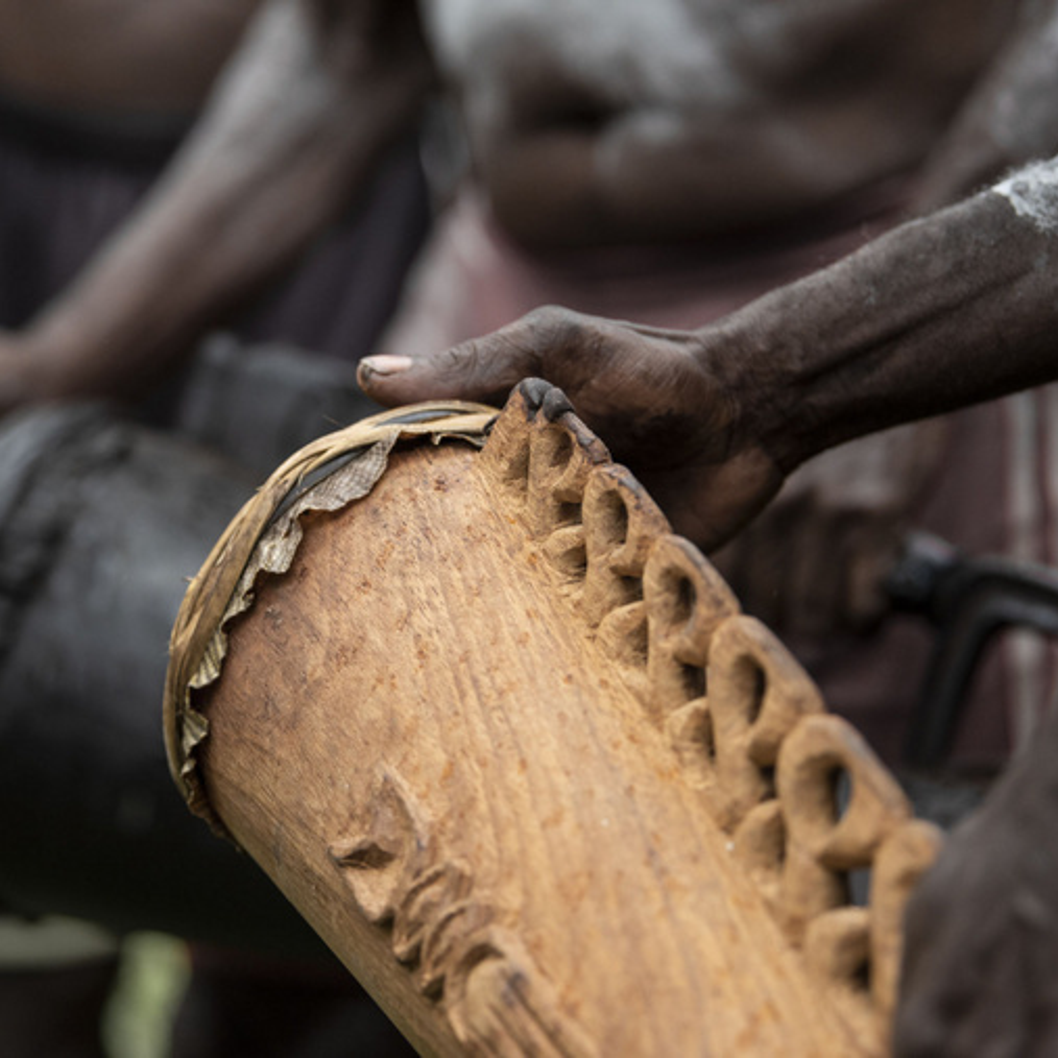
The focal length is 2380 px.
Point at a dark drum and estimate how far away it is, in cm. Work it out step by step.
Pixel: (61, 685)
Edge pixels: (32, 414), (86, 919)
Size in pixels = sqrt((86 - 32)^2 + (919 - 414)^2) = 508 px
Actual size ≈ 22.0 cm
Depth = focal length * actual size / size in pixels = 2380 * 22.0 / 508 = 103.1 cm
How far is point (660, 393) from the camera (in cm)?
84.5
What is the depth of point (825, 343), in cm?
86.0
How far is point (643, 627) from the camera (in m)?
0.755
